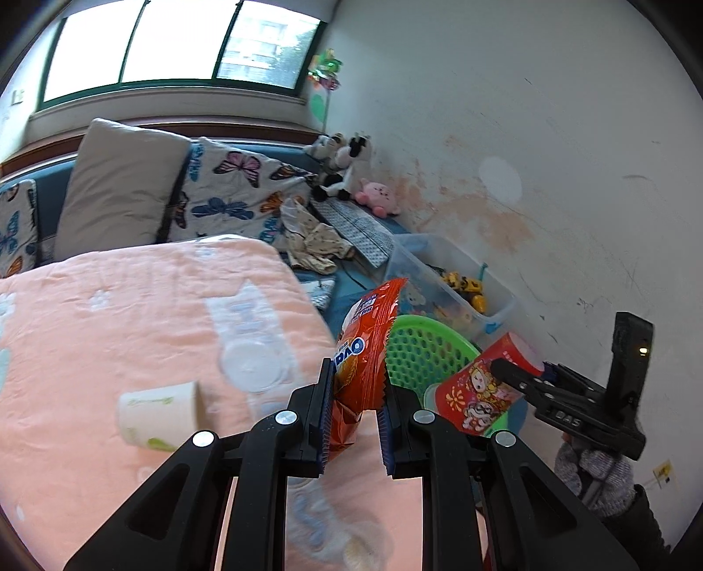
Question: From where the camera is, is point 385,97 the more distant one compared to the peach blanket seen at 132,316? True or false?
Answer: True.

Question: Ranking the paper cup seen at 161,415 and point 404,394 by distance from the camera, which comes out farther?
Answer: The paper cup seen at 161,415.

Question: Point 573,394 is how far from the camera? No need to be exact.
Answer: 150 mm.

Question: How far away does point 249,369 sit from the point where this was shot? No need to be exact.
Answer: 303 mm.

